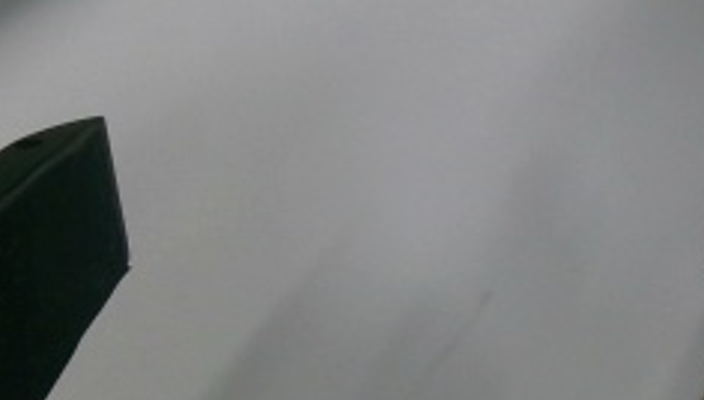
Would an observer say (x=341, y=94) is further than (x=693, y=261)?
Yes

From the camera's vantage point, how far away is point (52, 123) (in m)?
0.166

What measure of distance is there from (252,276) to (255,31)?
0.071 metres

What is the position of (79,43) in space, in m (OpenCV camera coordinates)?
(-0.075, -0.043, 0.178)

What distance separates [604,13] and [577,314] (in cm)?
8.8

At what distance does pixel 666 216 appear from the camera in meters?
0.146

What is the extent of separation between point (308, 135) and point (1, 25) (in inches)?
3.82

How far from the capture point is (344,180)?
6.08 inches

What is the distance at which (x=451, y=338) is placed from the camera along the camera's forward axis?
0.445 feet

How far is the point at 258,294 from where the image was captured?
14.3cm

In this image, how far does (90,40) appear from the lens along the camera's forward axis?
0.586ft

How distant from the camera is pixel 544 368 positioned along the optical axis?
13.2cm

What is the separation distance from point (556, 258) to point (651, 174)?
0.109ft

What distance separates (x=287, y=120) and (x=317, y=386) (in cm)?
6.6

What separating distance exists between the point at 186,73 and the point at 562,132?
9.8 cm

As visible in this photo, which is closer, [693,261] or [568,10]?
[693,261]

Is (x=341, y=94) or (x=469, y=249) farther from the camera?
(x=341, y=94)

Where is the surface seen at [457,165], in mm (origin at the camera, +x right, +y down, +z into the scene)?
(25, -8, 155)

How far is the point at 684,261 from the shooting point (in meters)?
0.141

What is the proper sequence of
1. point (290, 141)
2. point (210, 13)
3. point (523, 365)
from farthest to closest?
1. point (210, 13)
2. point (290, 141)
3. point (523, 365)

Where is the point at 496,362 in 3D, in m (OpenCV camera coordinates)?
(0.030, 0.033, 0.133)

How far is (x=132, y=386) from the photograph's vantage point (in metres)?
0.135

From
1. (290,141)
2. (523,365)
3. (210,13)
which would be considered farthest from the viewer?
(210,13)
